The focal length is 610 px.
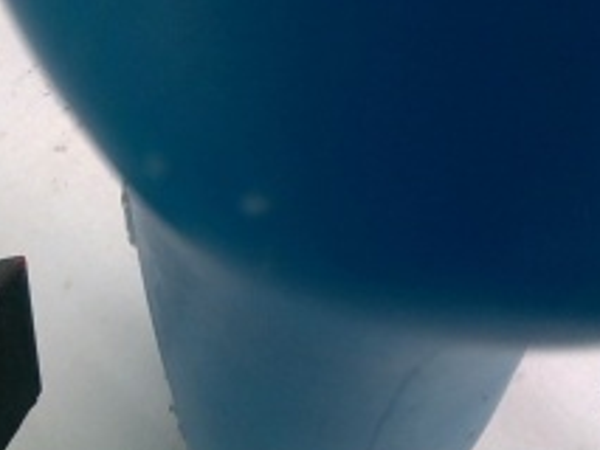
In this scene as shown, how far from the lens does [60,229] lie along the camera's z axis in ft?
0.608

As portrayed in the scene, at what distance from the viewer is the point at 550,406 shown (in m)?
0.167

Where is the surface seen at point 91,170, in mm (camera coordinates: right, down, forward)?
(-69, -18, 198)

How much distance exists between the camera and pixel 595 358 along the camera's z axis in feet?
0.573

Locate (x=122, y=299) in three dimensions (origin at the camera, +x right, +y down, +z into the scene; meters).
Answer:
(-0.052, 0.022, 0.175)

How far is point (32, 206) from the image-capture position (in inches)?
7.45

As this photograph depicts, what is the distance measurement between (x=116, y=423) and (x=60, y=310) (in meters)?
0.038

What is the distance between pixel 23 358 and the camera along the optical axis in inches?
3.36

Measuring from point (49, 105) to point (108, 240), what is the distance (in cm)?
6.2

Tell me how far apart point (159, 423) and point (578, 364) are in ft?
0.382

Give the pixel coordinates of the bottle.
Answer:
(330,442)

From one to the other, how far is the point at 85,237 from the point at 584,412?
15.0 cm

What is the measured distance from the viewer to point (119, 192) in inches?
7.65

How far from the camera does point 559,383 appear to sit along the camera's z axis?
17.0 cm

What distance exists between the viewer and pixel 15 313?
83mm
